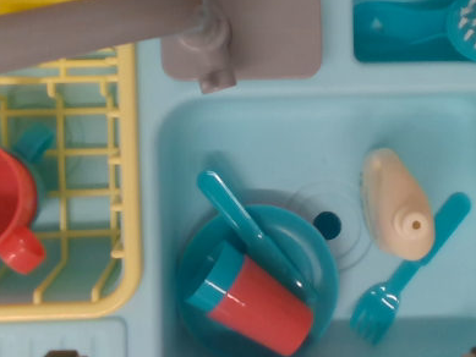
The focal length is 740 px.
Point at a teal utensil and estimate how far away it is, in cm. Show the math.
Position in the image: (262, 248)
Endpoints: (199, 175), (308, 304)
Size in pixels = √((308 - 199)² + (304 - 175)²) = 169 px
Real size ≈ 10.2 cm
Depth = focal length × real size / size in pixels = 740 × 10.2 / 169 = 44.7 cm
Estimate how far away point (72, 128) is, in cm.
45.5
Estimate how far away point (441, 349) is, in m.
0.45
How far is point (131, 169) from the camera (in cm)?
39.3
